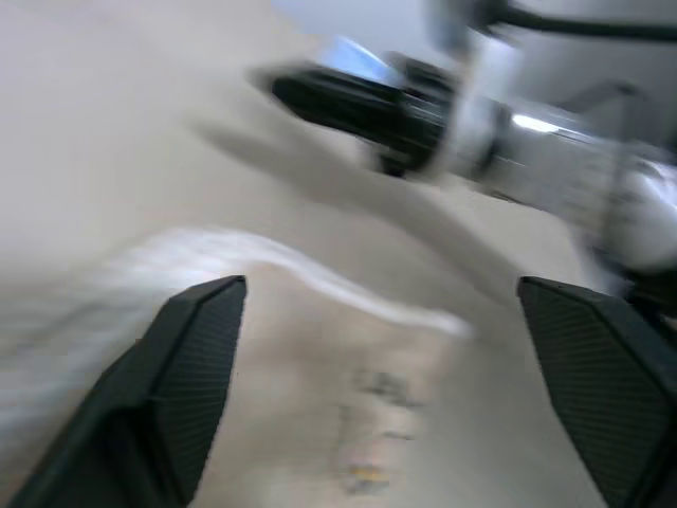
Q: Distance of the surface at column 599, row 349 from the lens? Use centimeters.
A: 7.2
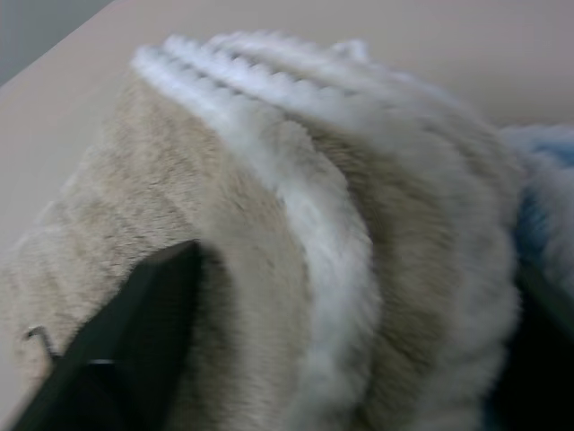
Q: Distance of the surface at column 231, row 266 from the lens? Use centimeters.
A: 8.4
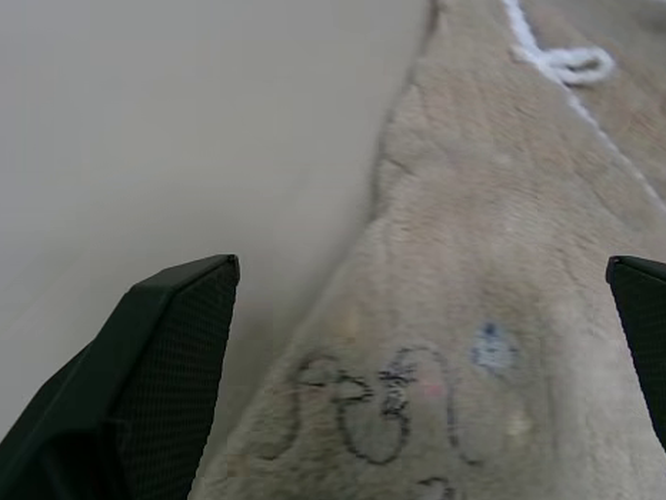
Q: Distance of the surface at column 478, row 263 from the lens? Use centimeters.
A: 14.9
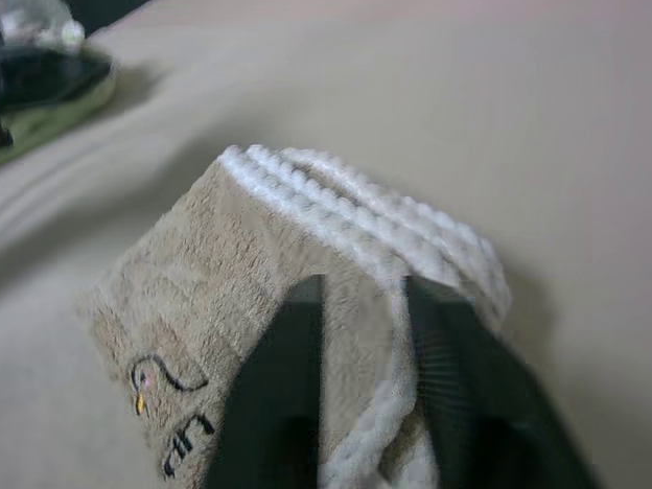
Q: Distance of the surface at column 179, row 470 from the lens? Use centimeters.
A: 12.7
